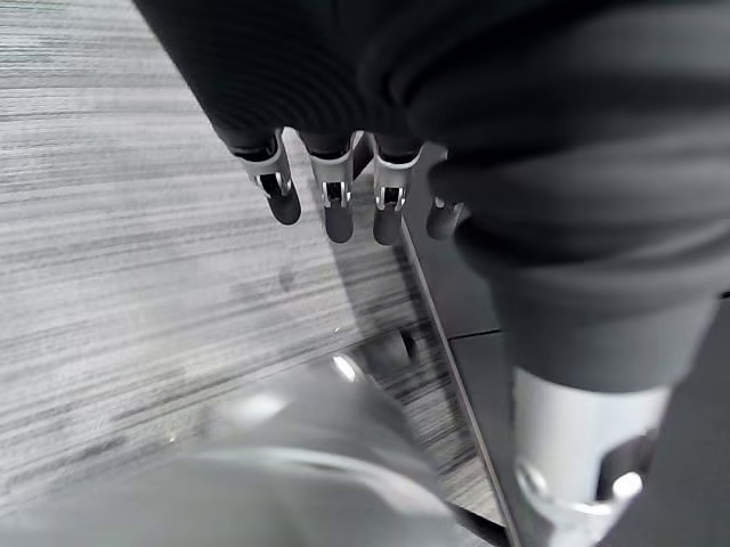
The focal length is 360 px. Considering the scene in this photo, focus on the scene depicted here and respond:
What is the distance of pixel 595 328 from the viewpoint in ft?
0.218

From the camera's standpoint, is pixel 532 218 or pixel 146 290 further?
pixel 146 290

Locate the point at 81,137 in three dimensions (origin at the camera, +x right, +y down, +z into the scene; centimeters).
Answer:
(-44.2, -23.6, 54.8)

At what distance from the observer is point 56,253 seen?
19.86 inches

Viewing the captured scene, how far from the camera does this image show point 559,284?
65 mm

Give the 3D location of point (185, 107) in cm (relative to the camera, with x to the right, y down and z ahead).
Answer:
(-32.2, -31.9, 62.3)

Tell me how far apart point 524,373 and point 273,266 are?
1.933ft

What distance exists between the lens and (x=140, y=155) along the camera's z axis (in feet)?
1.893

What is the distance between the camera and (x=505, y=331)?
3.37 inches

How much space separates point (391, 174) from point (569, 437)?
0.108m

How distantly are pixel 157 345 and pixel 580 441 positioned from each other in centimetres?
57.9

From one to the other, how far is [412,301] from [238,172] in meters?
0.411

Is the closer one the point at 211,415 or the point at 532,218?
the point at 532,218

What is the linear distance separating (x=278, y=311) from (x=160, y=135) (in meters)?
0.350

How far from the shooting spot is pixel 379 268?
28.67 inches

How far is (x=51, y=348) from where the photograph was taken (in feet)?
1.566

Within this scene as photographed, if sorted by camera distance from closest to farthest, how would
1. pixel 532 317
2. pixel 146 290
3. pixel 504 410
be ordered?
1. pixel 532 317
2. pixel 504 410
3. pixel 146 290

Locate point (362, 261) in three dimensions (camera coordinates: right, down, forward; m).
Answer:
(-0.019, -0.062, 0.714)

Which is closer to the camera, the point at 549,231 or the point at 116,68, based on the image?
the point at 549,231

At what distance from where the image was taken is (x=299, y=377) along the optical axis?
611mm

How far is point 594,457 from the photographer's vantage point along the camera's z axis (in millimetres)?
78

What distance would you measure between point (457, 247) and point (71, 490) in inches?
23.79

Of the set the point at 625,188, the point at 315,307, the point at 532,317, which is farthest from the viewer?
the point at 315,307
